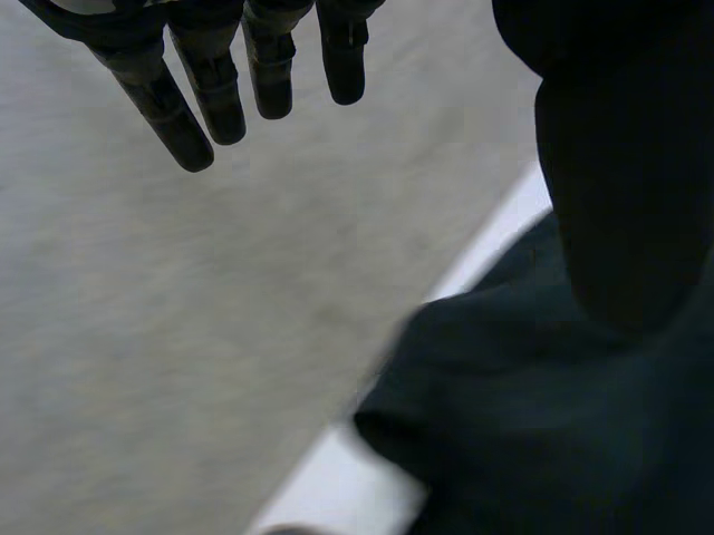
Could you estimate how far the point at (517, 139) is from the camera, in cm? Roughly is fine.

77

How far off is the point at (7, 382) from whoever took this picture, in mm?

459

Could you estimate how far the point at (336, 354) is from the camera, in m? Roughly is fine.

0.61

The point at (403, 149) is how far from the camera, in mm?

683

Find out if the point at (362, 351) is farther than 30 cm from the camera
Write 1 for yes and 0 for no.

1

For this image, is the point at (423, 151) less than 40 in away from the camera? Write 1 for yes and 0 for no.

1

